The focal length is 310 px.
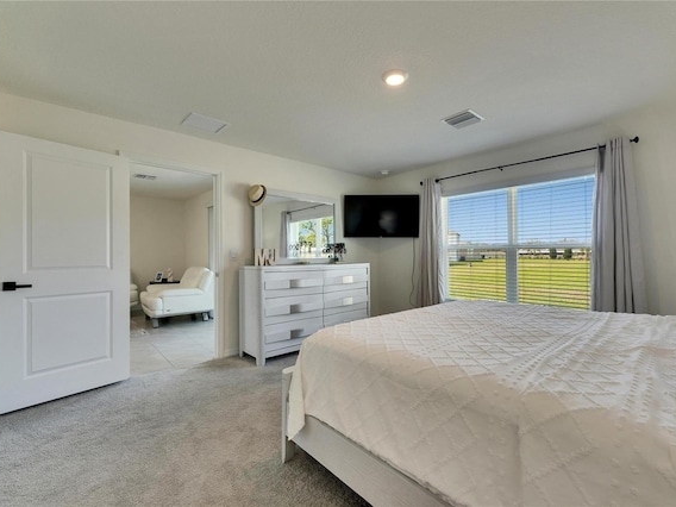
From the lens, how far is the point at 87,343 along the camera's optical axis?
257cm

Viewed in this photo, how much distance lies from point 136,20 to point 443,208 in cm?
359

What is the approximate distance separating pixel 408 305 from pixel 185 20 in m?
3.89

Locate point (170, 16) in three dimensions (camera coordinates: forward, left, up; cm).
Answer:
(161, 84, 120)

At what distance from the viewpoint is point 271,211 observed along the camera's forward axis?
3788mm

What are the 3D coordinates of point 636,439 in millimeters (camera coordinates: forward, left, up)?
(701, -678, -424)

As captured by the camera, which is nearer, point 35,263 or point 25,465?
point 25,465

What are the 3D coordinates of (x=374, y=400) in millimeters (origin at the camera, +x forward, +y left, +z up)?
(1227, -143, -576)

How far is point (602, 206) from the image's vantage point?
2.76 meters

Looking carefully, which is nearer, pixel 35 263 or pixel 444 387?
pixel 444 387

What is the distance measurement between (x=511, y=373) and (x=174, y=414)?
218 centimetres

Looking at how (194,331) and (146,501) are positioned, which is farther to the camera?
(194,331)

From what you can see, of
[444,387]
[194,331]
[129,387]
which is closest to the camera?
[444,387]

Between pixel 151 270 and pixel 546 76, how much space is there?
286 inches

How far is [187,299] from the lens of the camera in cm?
514

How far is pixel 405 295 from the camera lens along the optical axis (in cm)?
452

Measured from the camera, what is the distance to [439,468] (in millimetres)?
995

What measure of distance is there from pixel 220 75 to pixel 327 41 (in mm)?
811

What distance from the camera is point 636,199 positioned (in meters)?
2.61

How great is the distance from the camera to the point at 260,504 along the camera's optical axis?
4.56 feet

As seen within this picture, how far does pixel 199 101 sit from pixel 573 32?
8.20ft

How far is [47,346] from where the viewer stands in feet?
7.84

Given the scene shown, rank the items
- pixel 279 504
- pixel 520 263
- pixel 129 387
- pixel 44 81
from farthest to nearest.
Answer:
pixel 520 263 > pixel 129 387 > pixel 44 81 > pixel 279 504
